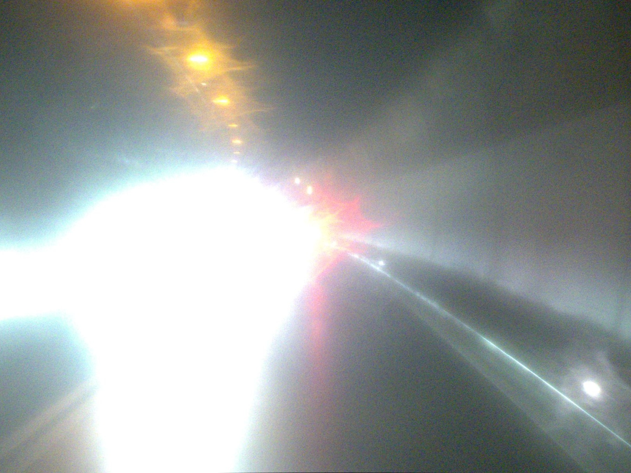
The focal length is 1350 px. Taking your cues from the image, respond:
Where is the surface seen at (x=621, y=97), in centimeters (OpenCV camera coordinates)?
(343, -155, 1508)

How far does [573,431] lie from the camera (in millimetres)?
9383

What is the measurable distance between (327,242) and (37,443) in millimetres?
20785

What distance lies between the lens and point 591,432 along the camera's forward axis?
29.9 feet

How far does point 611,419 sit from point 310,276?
20.6 meters

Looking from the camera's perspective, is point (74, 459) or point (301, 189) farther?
point (301, 189)

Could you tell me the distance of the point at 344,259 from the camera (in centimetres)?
2956

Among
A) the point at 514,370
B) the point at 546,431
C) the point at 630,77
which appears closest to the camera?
the point at 546,431

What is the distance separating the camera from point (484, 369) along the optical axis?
13218mm

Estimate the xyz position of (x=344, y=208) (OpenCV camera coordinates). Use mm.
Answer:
(637, -611, 29614)

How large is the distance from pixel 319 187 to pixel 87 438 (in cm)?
2047

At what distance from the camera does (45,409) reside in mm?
9747

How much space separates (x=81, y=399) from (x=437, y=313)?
948 cm

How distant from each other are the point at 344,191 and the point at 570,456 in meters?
21.1

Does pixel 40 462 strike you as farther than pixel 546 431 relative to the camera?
No

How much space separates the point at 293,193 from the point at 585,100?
518 inches

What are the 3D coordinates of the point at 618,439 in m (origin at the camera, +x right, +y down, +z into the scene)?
(1.92, 1.28, 8.55)

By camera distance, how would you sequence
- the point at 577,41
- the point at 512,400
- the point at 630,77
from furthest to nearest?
the point at 577,41 > the point at 630,77 > the point at 512,400

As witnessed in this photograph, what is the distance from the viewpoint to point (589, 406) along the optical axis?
10028 mm

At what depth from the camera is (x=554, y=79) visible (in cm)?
1889

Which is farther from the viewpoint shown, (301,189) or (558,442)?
(301,189)

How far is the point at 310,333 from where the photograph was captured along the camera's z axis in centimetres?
2957

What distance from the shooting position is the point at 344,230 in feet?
97.1
